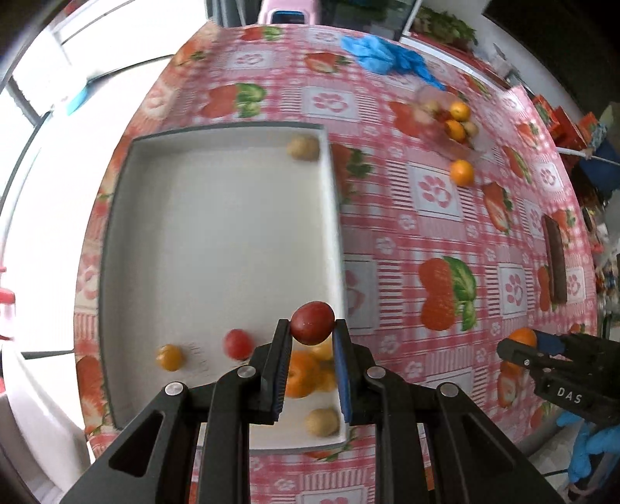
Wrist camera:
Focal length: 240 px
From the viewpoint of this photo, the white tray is 8 inches away.
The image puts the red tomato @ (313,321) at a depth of 5 inches.
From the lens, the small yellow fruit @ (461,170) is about 10 inches away.
